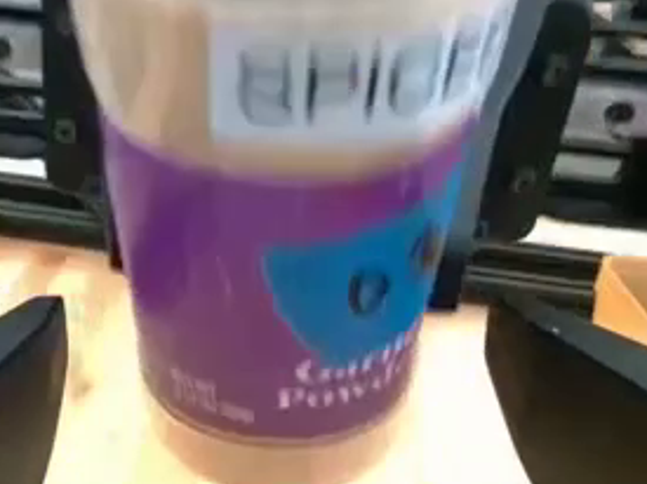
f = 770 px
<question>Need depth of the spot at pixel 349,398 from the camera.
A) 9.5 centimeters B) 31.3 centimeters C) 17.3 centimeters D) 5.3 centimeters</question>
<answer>A) 9.5 centimeters</answer>
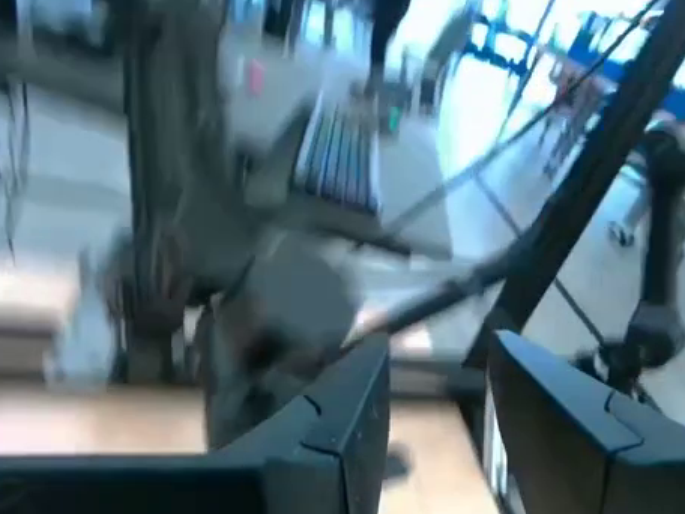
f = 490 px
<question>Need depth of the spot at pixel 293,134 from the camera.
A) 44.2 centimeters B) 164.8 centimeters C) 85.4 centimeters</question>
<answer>C) 85.4 centimeters</answer>
